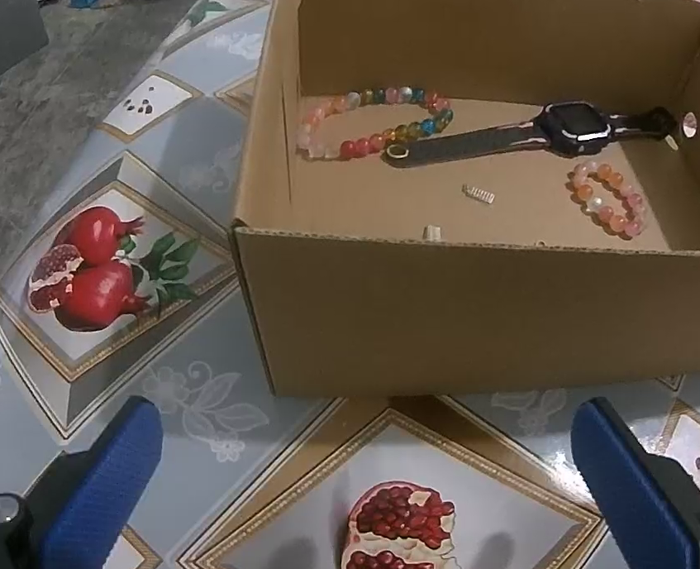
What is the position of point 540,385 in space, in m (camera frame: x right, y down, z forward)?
(0.085, 0.046, 0.214)

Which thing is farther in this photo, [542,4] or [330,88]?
[330,88]

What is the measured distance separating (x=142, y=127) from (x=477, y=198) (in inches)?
8.67

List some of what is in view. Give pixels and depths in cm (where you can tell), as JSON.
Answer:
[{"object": "open cardboard box", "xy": [526, 313], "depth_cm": 15.7}, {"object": "black smartwatch", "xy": [535, 131], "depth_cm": 31.0}, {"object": "table", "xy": [163, 396]}, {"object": "multicoloured bead bracelet", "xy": [373, 123]}, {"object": "smaller pink-orange bead bracelet", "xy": [607, 199]}]

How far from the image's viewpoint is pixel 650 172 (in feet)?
0.997

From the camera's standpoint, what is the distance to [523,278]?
0.140 meters

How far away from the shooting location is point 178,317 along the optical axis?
0.771 feet

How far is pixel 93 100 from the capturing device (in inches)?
41.42

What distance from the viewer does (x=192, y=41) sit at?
371 millimetres

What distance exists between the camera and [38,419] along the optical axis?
0.202 m

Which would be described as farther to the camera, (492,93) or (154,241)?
(492,93)

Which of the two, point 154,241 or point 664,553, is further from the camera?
point 154,241

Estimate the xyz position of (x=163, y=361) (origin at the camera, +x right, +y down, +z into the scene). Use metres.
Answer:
(-0.086, 0.036, 0.222)

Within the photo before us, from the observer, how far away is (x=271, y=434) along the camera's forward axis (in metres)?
0.207

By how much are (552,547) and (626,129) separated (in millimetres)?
287

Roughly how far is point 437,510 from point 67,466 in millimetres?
155

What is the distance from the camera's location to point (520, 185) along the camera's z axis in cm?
29.0

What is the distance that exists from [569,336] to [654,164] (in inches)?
8.67
